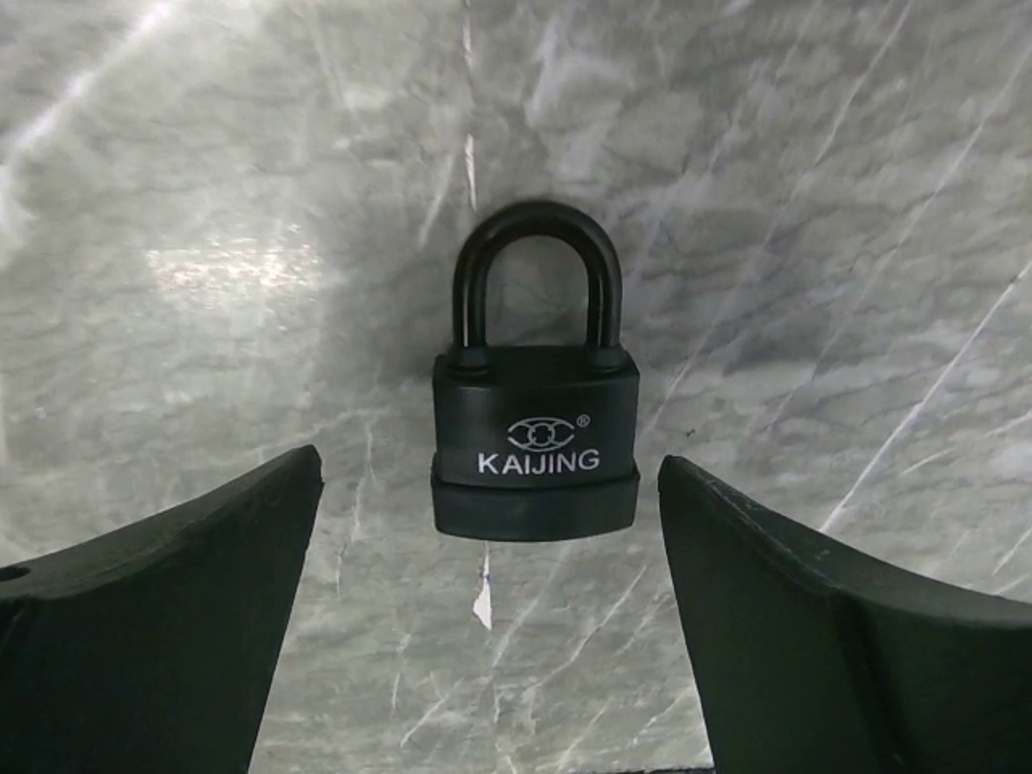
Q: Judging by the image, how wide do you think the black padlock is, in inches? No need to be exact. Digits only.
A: 2
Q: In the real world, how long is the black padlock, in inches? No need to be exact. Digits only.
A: 3
